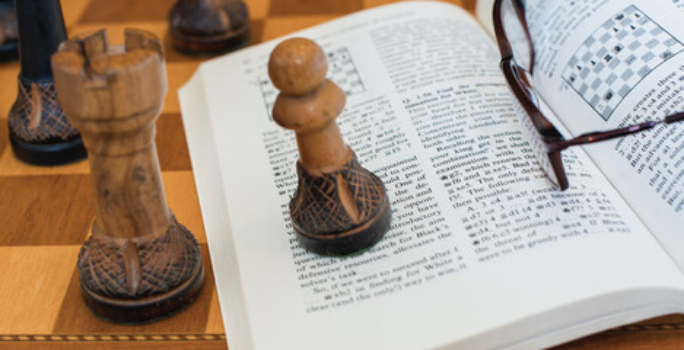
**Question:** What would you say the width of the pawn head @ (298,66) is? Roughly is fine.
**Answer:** 2 centimetres

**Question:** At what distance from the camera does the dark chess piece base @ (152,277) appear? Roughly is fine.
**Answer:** 41 centimetres

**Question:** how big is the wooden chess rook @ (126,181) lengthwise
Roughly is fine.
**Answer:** 9 centimetres

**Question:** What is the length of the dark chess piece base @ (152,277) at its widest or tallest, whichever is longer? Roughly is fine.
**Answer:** 4 centimetres

